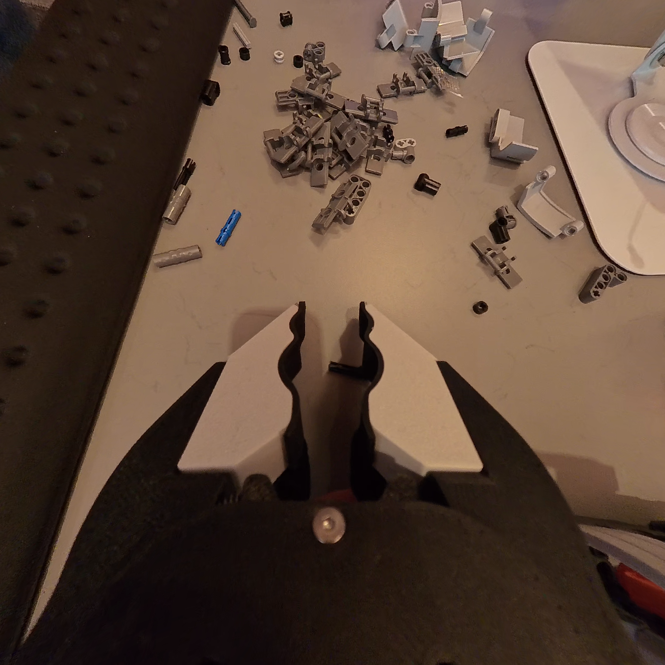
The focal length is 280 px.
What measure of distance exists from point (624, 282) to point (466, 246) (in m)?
0.11

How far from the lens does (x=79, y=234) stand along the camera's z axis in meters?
0.14

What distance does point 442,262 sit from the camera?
0.18m

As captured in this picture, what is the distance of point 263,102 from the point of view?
19.8cm

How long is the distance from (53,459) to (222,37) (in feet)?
0.96

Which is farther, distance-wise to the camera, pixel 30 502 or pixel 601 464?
pixel 601 464

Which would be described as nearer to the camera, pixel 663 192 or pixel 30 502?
pixel 30 502

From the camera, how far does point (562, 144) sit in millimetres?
213

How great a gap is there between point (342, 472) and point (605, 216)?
0.817 ft

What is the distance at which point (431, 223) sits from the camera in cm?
18.5

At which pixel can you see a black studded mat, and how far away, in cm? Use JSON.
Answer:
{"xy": [72, 180], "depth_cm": 14.3}

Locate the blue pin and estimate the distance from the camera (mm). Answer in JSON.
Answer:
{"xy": [228, 227], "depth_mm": 163}

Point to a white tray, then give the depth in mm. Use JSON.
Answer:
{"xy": [575, 108], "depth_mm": 226}

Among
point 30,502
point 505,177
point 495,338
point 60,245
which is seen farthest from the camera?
point 505,177

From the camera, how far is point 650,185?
21.0 cm

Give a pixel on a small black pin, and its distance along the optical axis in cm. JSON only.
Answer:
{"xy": [343, 367], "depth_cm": 14.9}

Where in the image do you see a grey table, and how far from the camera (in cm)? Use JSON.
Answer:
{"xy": [396, 287], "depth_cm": 16.9}

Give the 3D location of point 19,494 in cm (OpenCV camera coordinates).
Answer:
(-12.1, 6.3, 10.8)

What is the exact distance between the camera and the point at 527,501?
57 millimetres

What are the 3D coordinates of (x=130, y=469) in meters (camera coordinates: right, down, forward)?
(-0.044, 0.030, 0.061)

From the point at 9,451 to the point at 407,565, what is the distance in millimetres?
153

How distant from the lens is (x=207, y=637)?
38 millimetres
